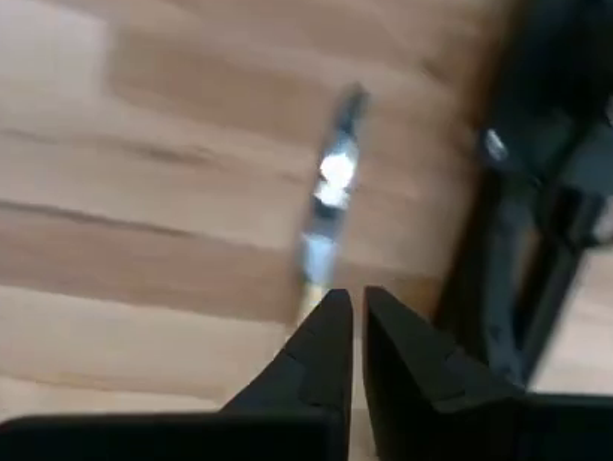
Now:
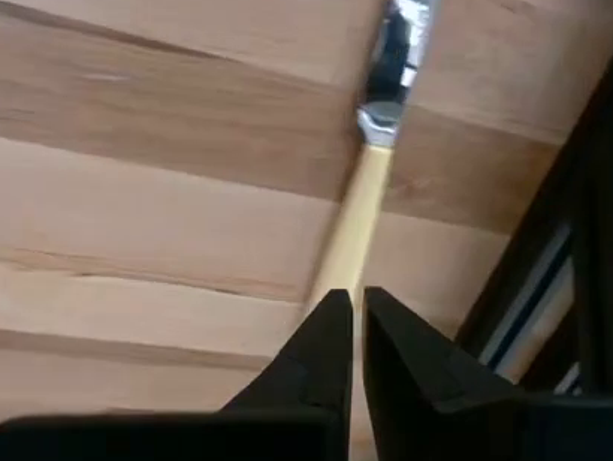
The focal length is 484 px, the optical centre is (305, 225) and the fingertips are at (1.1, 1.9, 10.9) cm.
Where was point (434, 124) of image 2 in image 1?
[355, 270]
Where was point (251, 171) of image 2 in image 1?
[228, 308]
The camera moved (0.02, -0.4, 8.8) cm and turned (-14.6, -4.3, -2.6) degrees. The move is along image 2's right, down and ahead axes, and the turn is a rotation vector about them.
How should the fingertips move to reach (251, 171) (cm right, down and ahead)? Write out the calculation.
Same point in image 1: (228, 308)
Lens distortion: small, but the shift is too small to rely on once the turn is undone
Depth by eye ≈ 18.2 cm
Right of the camera = (x − centre x) × depth / focal length = (251 − 305) × 18.2 / 484 = -2.0 cm
Down from the camera = (y − centre y) × depth / focal length = (171 − 225) × 18.2 / 484 = -2.0 cm
Offset = (right, down, depth) − fingertips = (-2.0, -2.0, 18.2) − (1.1, 1.9, 10.9) = (-3.1, -3.9, 7.3) cm
Between the fingers? no
